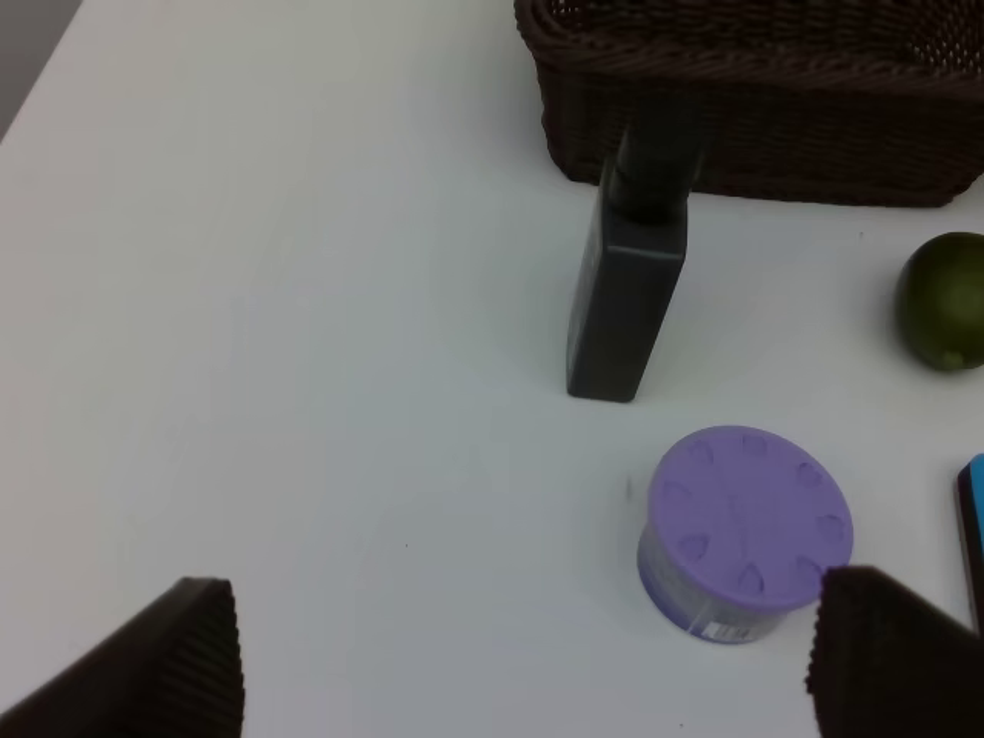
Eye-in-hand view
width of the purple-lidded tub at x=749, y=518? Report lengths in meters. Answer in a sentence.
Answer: The span of the purple-lidded tub at x=749, y=518 from edge to edge is 0.084 meters.
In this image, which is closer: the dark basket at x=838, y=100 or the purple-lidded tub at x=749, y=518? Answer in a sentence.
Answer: Between the dark basket at x=838, y=100 and the purple-lidded tub at x=749, y=518, the one that comes first in depth is the purple-lidded tub.
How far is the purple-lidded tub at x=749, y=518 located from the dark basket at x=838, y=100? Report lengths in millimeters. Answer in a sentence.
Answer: The 3D distance between the purple-lidded tub at x=749, y=518 and the dark basket at x=838, y=100 comes to 225 millimeters.
